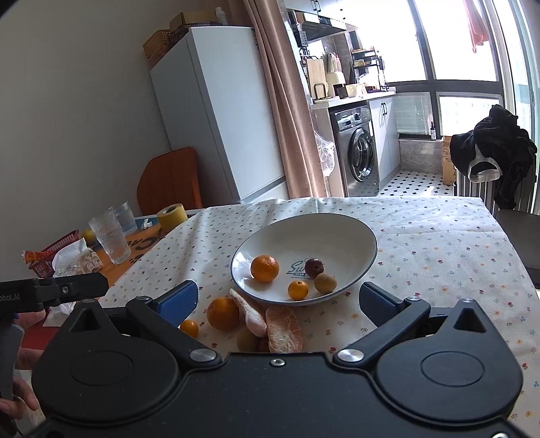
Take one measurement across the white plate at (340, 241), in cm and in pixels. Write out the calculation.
True span ≈ 20.2 cm
Edges: (233, 279), (376, 240)
Span in pixels = √((376 − 233)² + (279 − 240)²) = 148 px
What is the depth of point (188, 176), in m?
1.162
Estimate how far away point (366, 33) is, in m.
2.121
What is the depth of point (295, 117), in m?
1.265
